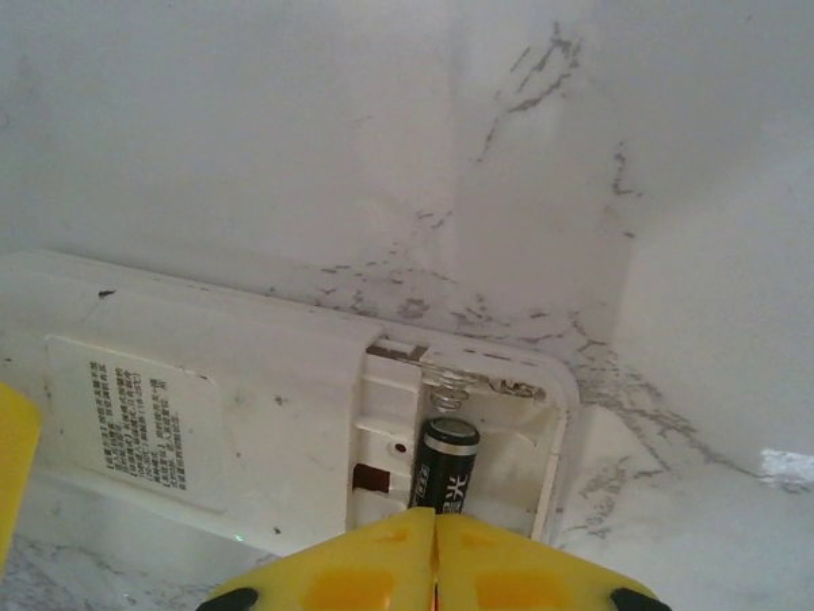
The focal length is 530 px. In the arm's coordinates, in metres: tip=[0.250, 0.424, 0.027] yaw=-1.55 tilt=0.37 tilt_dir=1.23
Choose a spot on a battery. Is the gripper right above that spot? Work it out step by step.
Battery: pixel (447, 450)
Going straight down, the gripper lands at: (460, 492)
Error right in the picture: about 0.001 m
Error up in the picture: about 0.015 m
Picture right, in the arm's axes = (cos(yaw), sin(yaw)) = (cos(-1.55), sin(-1.55)) = (0.021, -1.000)
Picture up, in the arm's axes = (-sin(yaw), cos(yaw)) = (1.000, 0.021)
Move = error right * picture right + error up * picture up = 0.001 * (0.021, -1.000) + 0.015 * (1.000, 0.021) = (0.015, -0.001) m
New position = tip + move = (0.250, 0.424) + (0.015, -0.001) = (0.265, 0.423) m
Distance to move = sqrt(0.015^2 + (-0.001)^2) = 0.015 m
Lined up (within 0.02 m)? 0.015 < 0.02, so yes
